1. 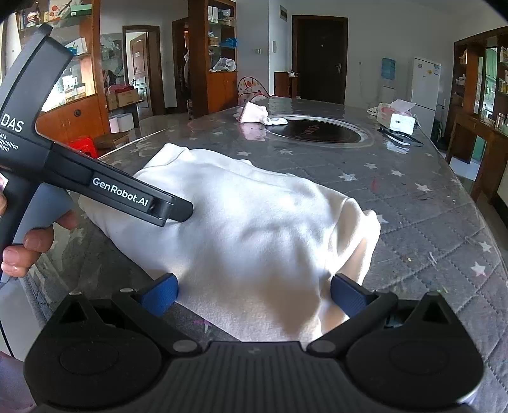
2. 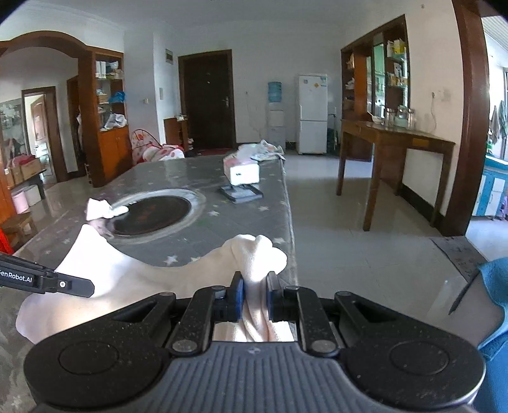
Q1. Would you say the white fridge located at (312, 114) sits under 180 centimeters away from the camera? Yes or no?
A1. no

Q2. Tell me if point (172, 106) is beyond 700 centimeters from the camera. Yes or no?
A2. no

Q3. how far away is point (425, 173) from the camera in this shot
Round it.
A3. Close to 174 centimeters.

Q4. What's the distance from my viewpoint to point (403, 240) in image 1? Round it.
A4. The camera is 19 centimeters from point (403, 240) in image 1.

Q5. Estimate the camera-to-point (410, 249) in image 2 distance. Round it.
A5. Maybe 144 centimeters.

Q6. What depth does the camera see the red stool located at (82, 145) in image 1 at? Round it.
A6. 140 centimeters, roughly.

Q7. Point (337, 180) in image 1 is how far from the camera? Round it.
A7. The depth is 29 centimeters.

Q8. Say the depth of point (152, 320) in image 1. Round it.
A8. About 7 centimeters from the camera.

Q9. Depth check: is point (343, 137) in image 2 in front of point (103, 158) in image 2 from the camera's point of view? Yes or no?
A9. yes

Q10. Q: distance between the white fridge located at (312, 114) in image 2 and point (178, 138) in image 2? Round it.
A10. About 234 centimeters.

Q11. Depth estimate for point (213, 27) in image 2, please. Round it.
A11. The camera is 329 centimeters from point (213, 27) in image 2.

